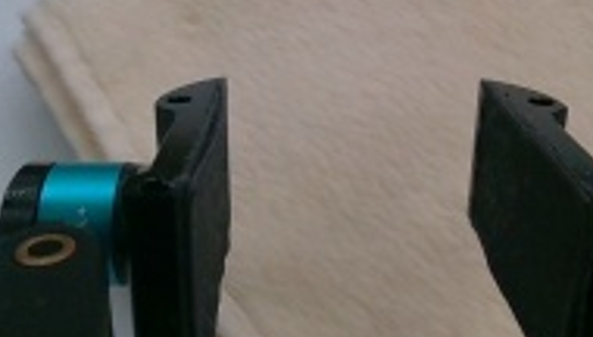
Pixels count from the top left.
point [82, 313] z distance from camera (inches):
2.4
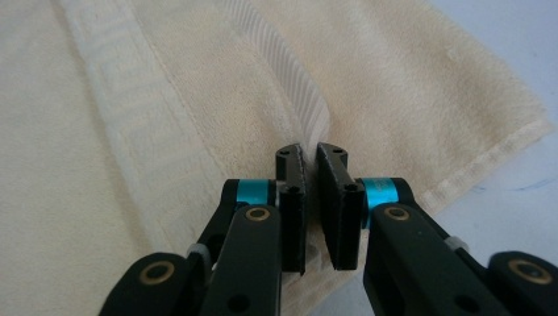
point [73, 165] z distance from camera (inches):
5.6
